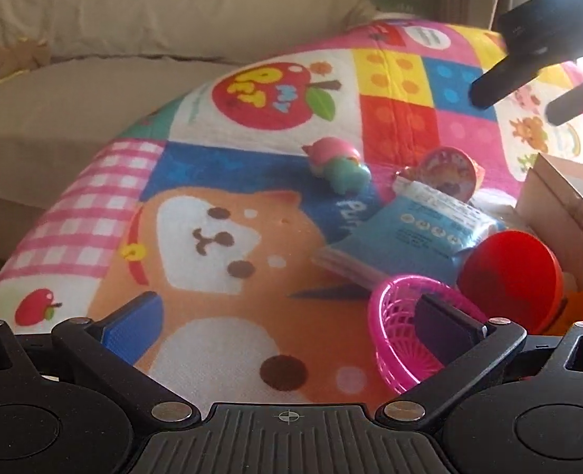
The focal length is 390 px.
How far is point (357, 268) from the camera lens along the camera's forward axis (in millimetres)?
224

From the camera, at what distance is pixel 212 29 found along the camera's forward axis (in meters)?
1.058

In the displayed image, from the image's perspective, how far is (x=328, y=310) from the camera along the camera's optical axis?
0.743 ft

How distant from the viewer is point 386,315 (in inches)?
7.56

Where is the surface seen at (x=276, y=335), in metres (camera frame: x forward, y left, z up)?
(0.207, 0.008, -0.053)

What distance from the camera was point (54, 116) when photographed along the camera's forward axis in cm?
67.4

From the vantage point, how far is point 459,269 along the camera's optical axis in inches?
8.43

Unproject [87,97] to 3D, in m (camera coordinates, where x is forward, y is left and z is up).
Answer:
(0.760, 0.458, 0.303)

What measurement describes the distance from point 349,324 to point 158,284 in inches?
4.45

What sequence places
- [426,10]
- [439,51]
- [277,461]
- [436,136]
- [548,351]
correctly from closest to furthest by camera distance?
[277,461], [548,351], [436,136], [439,51], [426,10]

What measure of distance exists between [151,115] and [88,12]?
101.3 cm

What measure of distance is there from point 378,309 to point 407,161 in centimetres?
28.5

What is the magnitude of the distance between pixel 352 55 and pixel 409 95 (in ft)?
0.309

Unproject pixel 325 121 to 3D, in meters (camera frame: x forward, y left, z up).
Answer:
(0.411, -0.037, 0.123)

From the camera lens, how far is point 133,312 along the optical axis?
117 mm

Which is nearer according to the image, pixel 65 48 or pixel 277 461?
pixel 277 461

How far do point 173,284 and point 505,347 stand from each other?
7.42 inches

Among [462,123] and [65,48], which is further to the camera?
[65,48]

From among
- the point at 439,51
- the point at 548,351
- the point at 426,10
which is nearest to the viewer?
the point at 548,351

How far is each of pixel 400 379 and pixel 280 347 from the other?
72mm

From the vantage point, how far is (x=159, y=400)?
0.067 meters

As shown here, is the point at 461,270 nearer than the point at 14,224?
Yes

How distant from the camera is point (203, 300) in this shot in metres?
0.221
